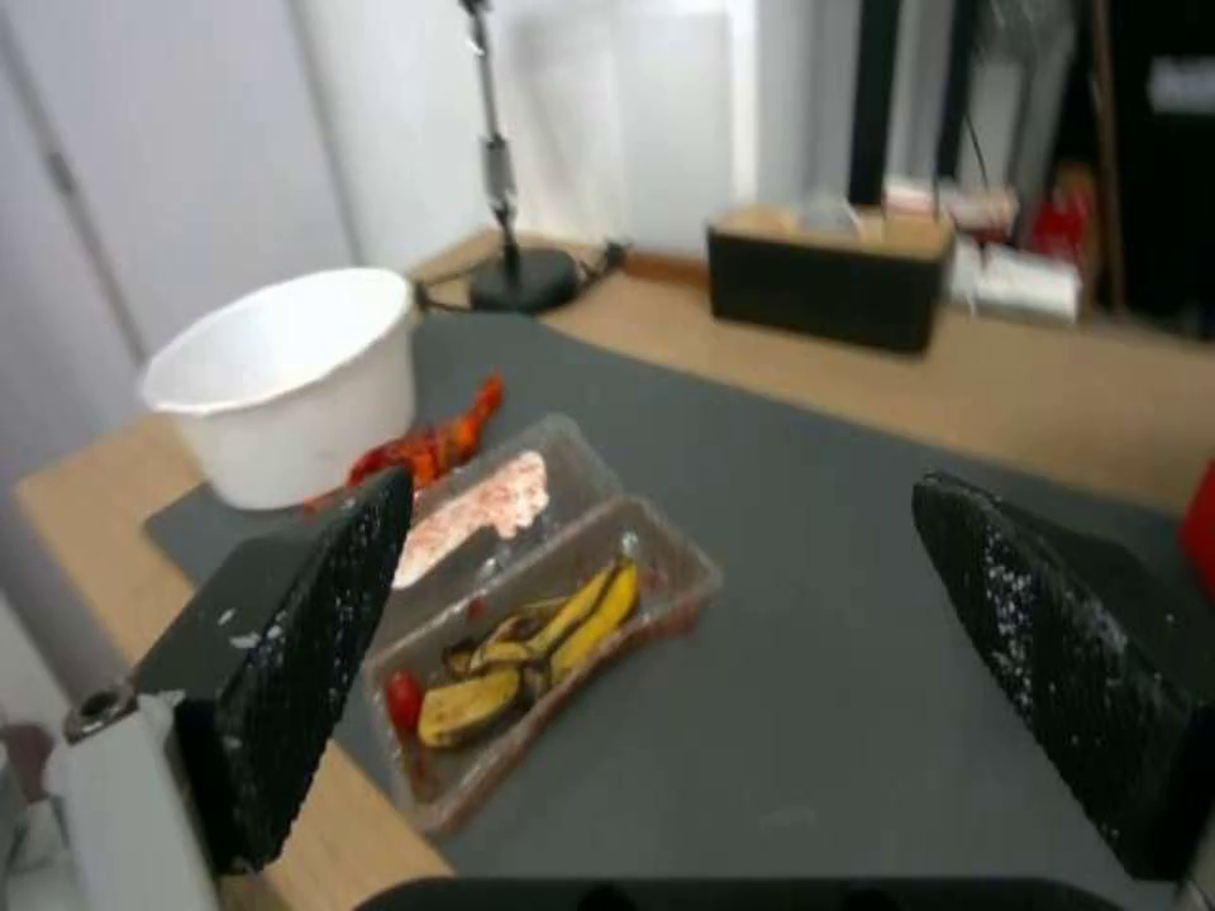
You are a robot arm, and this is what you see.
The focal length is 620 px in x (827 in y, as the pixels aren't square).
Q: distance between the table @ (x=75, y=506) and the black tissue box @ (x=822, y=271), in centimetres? 73.6
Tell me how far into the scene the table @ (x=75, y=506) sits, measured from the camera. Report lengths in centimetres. 58.4
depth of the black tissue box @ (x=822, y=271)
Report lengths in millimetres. 596
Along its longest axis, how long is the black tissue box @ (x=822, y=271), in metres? 0.229
